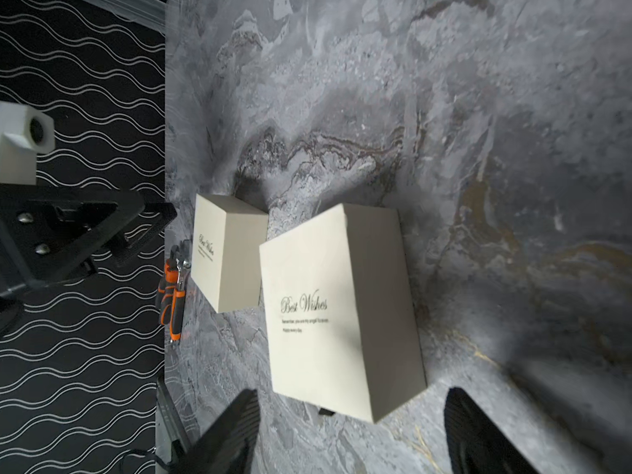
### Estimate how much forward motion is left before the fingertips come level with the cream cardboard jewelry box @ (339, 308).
0.031 m

